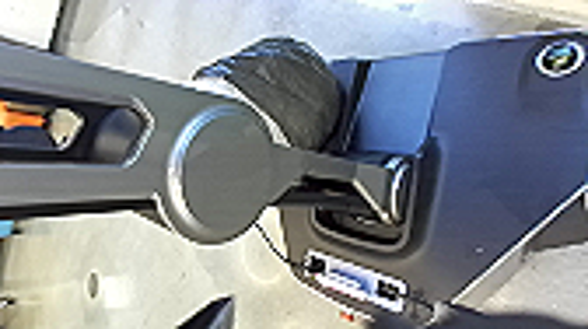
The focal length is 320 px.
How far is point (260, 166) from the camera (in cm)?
30.0
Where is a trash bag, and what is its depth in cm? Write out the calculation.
Position in the image: (278, 71)
Edge pixels: (240, 53), (334, 120)
Size in pixels = sqrt((334 - 240)^2 + (120 - 53)^2) = 115 px
Physical size ≈ 21.2 cm
Distance from the camera = focal length * physical size / size in pixels = 320 * 21.2 / 115 = 59.0 cm
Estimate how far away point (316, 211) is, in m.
0.667
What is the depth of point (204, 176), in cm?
25.6
